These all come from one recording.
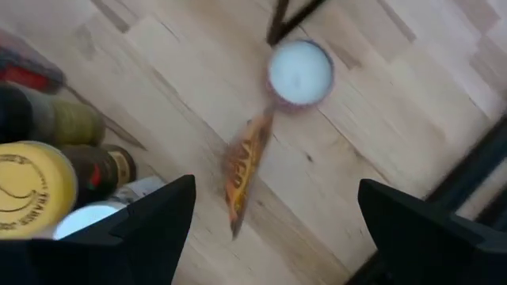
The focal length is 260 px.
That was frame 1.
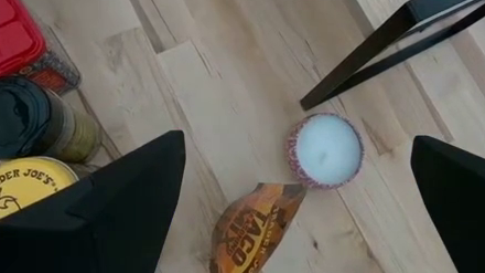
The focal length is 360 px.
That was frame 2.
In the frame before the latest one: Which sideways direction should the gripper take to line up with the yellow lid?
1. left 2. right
1.
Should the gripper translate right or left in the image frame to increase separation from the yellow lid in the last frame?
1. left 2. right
2.
